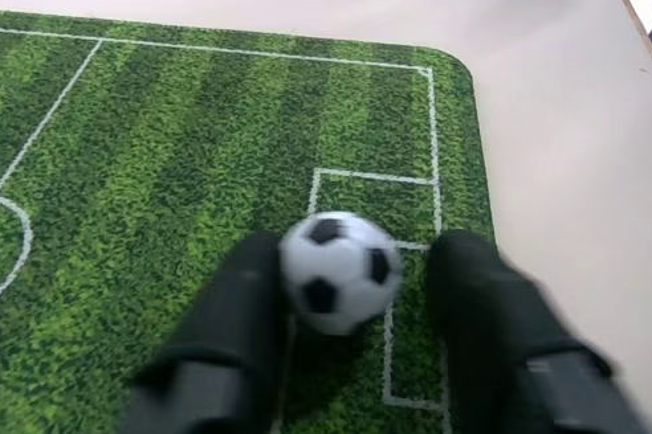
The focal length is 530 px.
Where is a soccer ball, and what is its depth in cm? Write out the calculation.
Pixel: (342, 265)
Endpoints: (288, 294), (394, 245)
Apparent span = √((394 - 288)² + (294 - 245)²) = 117 px
Physical span ≈ 1.9 cm
Distance from the camera = focal length · physical span / apparent span = 530 · 1.9 / 117 = 8.6 cm
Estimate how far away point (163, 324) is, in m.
0.106
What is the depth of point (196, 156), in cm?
13.8
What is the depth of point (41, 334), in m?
0.105
